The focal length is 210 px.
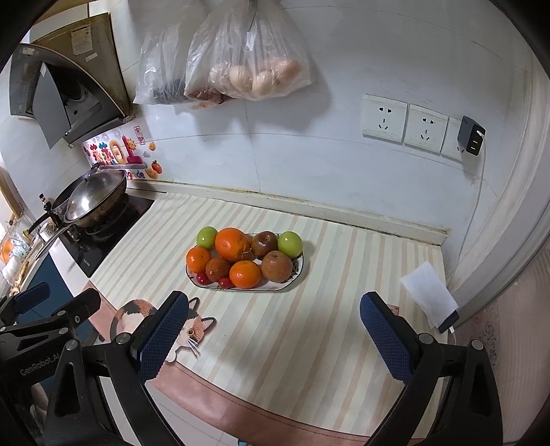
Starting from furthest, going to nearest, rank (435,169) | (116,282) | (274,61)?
(116,282)
(435,169)
(274,61)

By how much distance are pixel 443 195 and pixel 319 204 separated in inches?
13.16

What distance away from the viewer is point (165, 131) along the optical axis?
22.25 inches

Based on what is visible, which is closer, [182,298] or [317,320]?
[182,298]

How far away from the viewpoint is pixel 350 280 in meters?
0.44

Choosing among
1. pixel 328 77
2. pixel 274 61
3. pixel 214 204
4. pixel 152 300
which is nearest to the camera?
pixel 274 61

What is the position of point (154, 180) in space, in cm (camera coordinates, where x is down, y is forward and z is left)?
(-22.3, 78.3, 50.7)

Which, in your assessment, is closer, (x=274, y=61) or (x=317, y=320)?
(x=274, y=61)

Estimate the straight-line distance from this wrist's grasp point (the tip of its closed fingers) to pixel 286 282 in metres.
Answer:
0.31

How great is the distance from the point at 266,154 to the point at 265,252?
247 millimetres

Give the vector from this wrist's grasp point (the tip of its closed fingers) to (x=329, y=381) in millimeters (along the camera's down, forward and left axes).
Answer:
(227, 170, -98)

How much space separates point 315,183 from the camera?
0.52 meters

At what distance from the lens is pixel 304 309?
1.342ft

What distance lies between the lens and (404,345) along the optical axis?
2.60 inches

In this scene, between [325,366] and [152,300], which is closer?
[325,366]

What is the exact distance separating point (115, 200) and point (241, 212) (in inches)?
18.43

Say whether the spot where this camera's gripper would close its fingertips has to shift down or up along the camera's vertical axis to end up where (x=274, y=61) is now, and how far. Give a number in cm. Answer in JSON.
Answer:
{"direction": "up", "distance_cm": 32.5}

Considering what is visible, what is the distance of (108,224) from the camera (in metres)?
0.60

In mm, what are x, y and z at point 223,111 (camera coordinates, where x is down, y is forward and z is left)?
(-303, 456, 123)

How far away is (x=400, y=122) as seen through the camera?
1.039 feet

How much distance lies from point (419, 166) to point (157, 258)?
2.323 feet

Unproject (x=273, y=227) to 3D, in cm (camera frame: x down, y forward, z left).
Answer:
(-1.4, 57.7, 0.0)

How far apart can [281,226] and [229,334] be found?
31.2 centimetres

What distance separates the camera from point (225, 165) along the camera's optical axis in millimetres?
590

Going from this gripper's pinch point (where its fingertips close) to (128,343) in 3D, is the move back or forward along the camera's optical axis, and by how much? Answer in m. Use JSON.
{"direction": "back", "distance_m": 0.064}

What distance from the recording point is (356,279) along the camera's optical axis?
43.9 cm

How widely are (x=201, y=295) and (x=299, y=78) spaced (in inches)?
19.22
